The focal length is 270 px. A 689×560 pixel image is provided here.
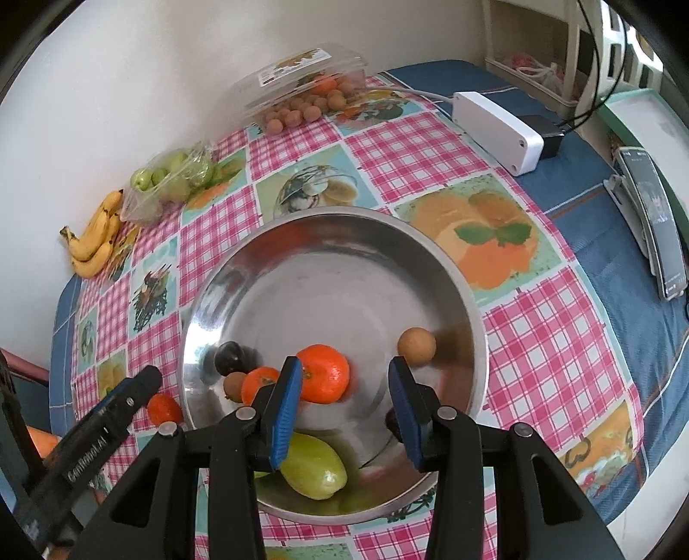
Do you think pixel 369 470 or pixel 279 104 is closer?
pixel 369 470

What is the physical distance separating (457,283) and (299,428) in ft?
0.50

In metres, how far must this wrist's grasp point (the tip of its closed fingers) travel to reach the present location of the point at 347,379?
0.04

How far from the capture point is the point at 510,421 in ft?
0.46

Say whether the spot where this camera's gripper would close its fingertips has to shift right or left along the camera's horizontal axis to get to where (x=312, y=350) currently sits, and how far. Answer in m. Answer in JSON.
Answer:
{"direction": "left", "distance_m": 0.020}

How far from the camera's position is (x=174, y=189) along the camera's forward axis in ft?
1.00

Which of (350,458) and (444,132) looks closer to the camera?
(350,458)

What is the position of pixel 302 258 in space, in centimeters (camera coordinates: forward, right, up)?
(22.6, -3.5, 3.3)

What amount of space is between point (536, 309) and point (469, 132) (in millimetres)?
209

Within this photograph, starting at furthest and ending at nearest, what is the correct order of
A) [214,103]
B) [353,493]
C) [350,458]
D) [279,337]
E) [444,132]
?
[214,103]
[444,132]
[279,337]
[350,458]
[353,493]

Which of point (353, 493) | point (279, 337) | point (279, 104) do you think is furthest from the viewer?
point (279, 104)

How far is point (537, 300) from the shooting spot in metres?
0.16

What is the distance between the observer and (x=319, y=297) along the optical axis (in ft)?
0.70

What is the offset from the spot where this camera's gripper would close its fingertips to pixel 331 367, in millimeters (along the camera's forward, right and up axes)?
(29, -8, -7)

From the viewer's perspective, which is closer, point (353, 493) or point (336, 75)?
point (353, 493)

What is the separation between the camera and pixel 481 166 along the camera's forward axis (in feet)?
0.72

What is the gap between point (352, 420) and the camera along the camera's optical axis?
0.17 metres

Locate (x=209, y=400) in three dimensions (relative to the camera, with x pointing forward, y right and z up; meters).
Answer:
(0.190, -0.113, -0.088)

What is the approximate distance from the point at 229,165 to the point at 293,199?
169mm

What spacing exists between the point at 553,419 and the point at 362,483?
0.469 feet

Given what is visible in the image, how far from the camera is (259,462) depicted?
0.06 metres

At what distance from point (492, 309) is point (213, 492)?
193mm

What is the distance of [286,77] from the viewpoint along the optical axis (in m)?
0.25

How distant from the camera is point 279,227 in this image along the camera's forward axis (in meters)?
0.21

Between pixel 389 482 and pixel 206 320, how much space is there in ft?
0.64

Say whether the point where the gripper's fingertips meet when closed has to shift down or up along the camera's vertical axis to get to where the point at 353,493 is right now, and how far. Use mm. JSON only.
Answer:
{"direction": "down", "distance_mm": 94}

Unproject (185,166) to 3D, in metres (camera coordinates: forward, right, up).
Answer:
(0.279, -0.213, 0.176)
